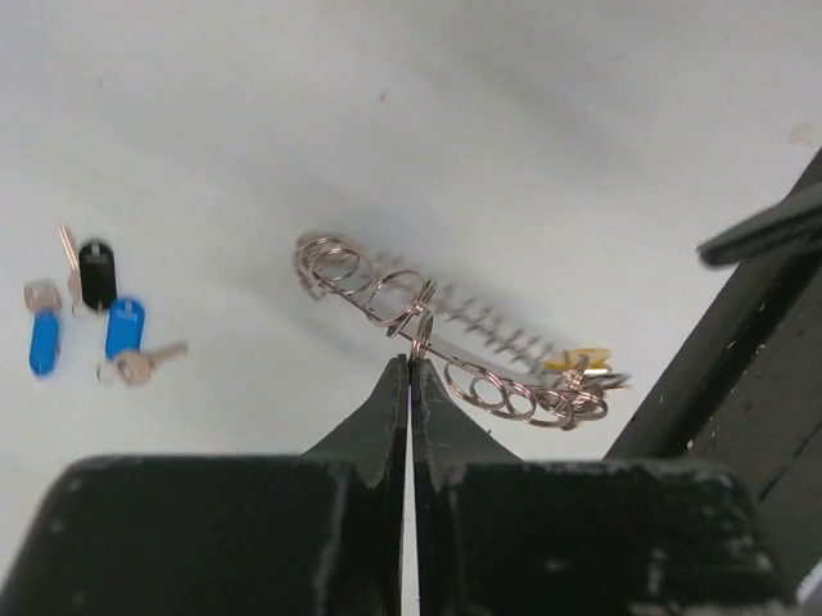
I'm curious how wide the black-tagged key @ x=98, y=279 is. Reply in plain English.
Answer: The black-tagged key @ x=98, y=279: about 0.023 meters.
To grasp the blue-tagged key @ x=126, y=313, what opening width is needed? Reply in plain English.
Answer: Maybe 0.022 meters.
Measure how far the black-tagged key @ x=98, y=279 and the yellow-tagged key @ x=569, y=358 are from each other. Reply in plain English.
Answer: It's about 0.317 meters.
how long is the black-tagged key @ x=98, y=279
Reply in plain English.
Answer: It measures roughly 0.048 meters.
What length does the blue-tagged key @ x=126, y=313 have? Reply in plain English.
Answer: That's around 0.037 meters.
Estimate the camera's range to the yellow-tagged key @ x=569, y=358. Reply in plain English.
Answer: The camera is 0.326 meters from the yellow-tagged key @ x=569, y=358.
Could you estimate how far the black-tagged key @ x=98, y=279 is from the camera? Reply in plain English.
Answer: I'd estimate 0.332 meters.
